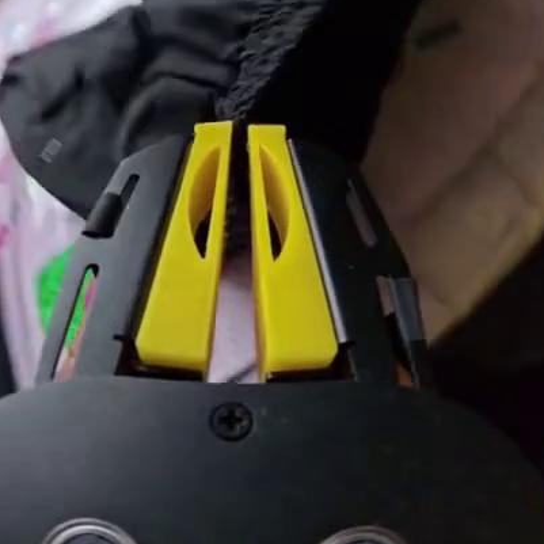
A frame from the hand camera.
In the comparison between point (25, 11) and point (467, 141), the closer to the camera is point (467, 141).
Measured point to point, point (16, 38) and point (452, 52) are 1.32 metres apart.
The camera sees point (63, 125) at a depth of 0.56 metres.
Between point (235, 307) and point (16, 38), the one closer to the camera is point (235, 307).
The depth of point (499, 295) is 0.28 metres.
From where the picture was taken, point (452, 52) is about 0.29 metres away.
